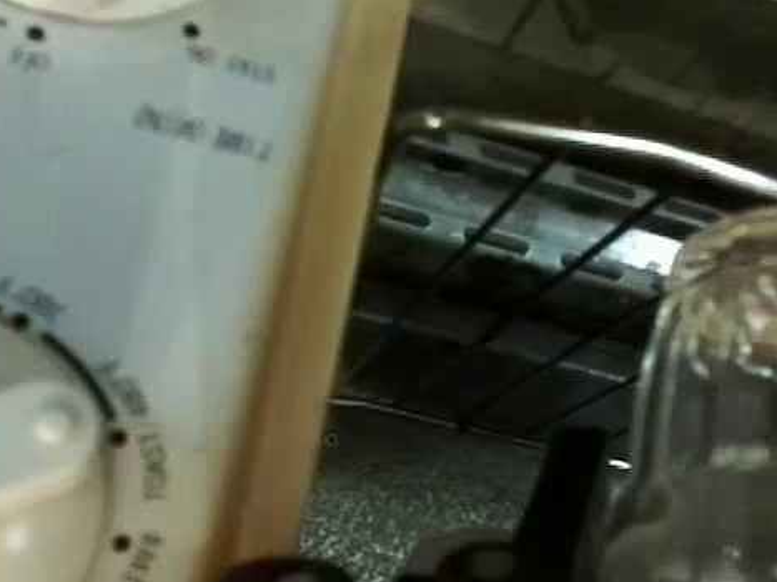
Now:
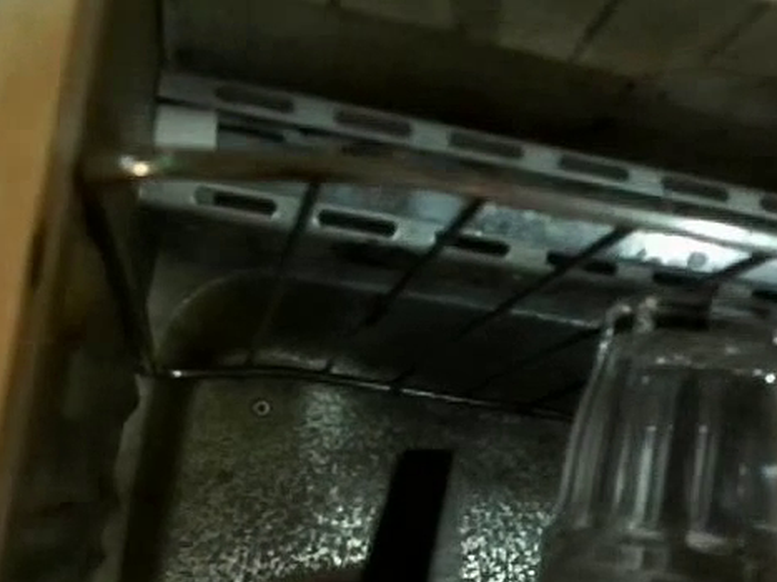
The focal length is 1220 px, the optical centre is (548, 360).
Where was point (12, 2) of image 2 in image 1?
out of view
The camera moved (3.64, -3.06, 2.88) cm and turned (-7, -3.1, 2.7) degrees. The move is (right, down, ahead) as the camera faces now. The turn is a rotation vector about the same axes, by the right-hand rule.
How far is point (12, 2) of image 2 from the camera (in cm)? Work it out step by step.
Same point in image 1: out of view, so can't triangulate
Estimated depth ≈ 12.0 cm
